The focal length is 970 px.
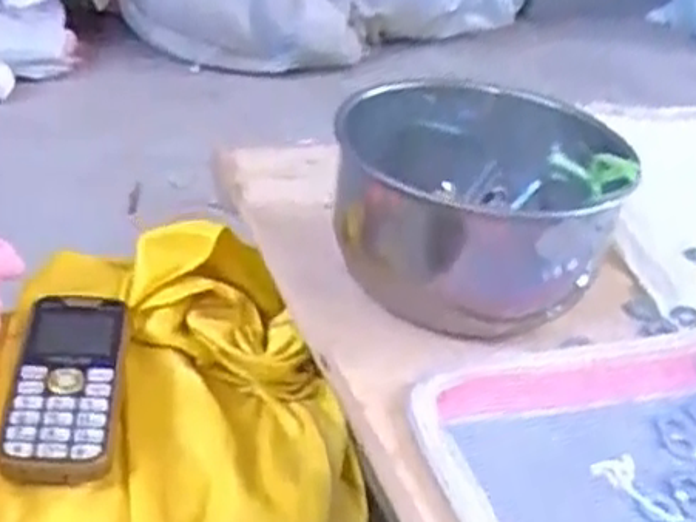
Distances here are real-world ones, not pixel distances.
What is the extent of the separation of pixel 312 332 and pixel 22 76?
53.50 inches

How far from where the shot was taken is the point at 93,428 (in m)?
0.489

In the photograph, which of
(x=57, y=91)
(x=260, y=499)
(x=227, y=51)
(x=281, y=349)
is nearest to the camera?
(x=260, y=499)

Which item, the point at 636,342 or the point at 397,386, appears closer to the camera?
the point at 397,386

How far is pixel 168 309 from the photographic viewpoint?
581 millimetres

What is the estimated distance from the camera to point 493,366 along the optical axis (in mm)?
506

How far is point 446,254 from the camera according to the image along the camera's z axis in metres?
0.520

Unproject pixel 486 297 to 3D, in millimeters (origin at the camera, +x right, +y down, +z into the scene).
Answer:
(77, 20, 538)

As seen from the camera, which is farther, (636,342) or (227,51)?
(227,51)

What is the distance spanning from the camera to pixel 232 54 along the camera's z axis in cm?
206.0

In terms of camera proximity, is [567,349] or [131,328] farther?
[131,328]

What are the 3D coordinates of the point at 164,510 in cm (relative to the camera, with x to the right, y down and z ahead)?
(-9.4, 12.7, 48.9)

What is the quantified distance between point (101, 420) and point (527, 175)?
30.3 cm

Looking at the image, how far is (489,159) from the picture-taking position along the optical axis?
62.8 cm

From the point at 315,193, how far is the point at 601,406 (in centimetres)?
26.0

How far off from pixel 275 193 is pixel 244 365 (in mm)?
135

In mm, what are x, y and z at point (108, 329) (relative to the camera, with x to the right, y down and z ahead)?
(-136, 39, 544)

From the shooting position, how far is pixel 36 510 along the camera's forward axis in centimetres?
46.8

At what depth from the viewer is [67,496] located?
0.473 meters

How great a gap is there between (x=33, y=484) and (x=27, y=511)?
13 millimetres

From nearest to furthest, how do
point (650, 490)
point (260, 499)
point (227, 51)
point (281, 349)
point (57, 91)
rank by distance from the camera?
point (650, 490)
point (260, 499)
point (281, 349)
point (57, 91)
point (227, 51)

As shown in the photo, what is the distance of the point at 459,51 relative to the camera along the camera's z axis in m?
2.903

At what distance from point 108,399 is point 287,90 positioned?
5.990ft
